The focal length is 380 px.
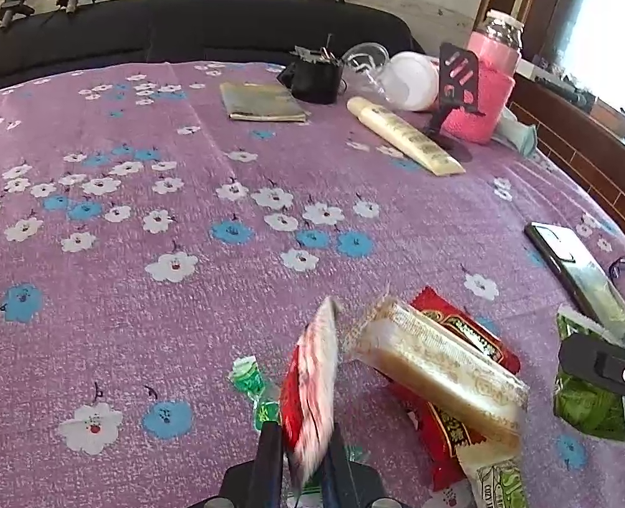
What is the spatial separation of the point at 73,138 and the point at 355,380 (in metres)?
0.322

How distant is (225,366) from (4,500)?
113mm

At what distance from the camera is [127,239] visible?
20.4 cm

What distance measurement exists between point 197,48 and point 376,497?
140.3 cm

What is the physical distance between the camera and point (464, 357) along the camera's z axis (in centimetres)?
15.1

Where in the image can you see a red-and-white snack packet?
(312, 383)

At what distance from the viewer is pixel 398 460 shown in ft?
0.446

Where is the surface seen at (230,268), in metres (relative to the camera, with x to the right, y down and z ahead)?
(-0.044, 0.007, 0.201)

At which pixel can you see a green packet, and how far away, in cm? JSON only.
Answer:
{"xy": [586, 395], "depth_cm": 12.5}

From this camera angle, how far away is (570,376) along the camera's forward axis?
0.137 metres

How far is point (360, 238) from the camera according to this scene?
0.244 m

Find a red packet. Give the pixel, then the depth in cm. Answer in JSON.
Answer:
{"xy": [464, 333], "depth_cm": 17.4}

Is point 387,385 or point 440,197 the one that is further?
point 440,197

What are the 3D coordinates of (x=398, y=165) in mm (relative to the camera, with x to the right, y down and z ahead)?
(79, -84, 343)

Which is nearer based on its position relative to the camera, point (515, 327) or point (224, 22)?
point (515, 327)

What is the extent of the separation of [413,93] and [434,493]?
0.464 metres

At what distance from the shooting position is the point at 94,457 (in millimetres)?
111

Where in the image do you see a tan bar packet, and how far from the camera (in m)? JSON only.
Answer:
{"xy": [439, 370], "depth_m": 0.142}

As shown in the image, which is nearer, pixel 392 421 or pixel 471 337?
pixel 392 421

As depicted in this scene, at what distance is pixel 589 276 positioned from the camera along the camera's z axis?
0.271 metres

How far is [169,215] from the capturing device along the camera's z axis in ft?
0.741

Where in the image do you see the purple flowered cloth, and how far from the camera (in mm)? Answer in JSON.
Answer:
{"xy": [153, 327], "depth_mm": 163}
